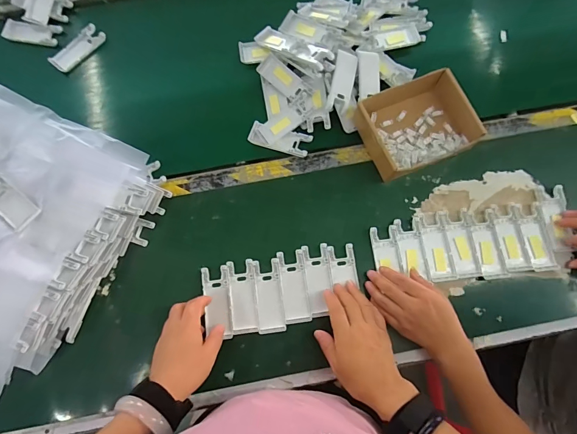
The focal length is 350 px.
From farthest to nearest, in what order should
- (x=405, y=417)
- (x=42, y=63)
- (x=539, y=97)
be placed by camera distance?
(x=539, y=97) > (x=42, y=63) > (x=405, y=417)

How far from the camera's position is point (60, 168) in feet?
1.595

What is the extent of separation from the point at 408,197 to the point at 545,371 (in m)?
0.392

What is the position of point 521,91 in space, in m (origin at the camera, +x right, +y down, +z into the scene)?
(0.745, -0.400, 1.105)

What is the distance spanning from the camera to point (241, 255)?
1.753 feet

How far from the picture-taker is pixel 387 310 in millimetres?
484

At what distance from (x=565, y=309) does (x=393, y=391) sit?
1.146ft

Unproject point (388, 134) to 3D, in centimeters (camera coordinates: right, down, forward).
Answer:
(17.1, -14.1, 59.0)

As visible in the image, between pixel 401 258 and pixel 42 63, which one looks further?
pixel 42 63

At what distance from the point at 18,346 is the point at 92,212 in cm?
18.9

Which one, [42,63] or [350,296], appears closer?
[350,296]

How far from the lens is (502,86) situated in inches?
45.37

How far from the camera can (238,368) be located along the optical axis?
50.0 cm

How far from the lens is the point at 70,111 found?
650 mm

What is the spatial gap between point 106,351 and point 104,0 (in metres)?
0.656

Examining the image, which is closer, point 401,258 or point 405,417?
point 405,417

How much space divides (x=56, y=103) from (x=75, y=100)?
3.1 cm

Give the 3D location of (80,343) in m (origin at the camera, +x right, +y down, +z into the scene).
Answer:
(-0.310, 0.188, 0.515)

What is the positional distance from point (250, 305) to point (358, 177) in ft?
0.880

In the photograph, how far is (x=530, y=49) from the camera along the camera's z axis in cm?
107.5

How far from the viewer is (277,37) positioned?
2.053ft

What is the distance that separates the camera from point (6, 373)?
451mm

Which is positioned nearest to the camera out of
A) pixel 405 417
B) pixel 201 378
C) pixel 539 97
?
pixel 405 417
